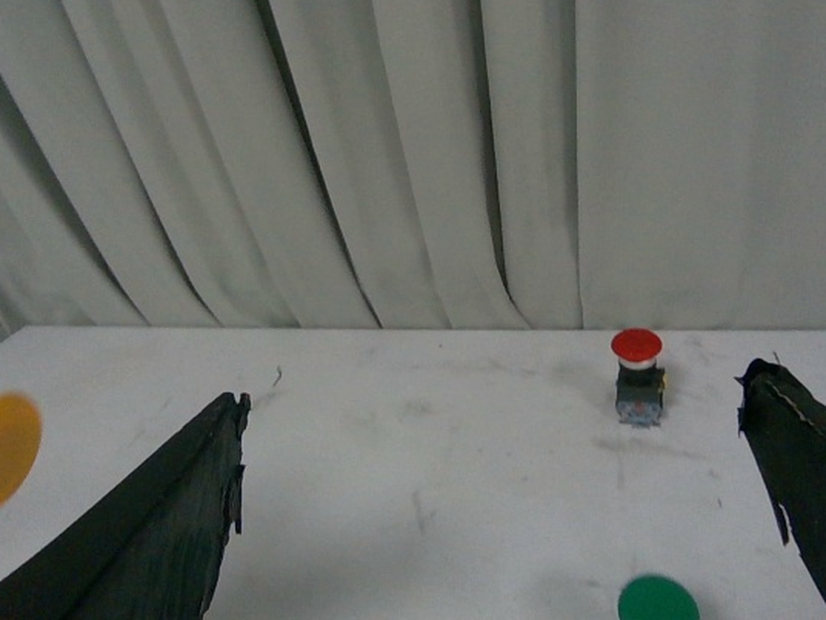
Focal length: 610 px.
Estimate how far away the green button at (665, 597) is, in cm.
29.2
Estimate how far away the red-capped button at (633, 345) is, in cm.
44.3
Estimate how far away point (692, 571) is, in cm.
38.5
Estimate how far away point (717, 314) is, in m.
0.562
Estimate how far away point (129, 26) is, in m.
0.558
